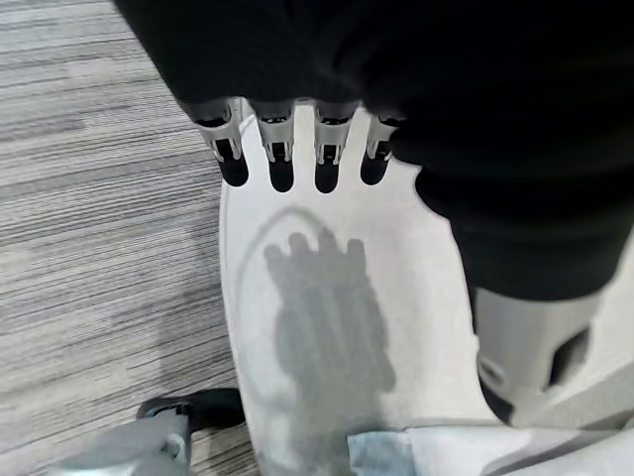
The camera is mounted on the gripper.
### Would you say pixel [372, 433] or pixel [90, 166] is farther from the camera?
Pixel [90, 166].

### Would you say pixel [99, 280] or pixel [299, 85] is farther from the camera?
Pixel [99, 280].

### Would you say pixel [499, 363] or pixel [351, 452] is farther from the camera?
Pixel [351, 452].

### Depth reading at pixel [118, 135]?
56cm.

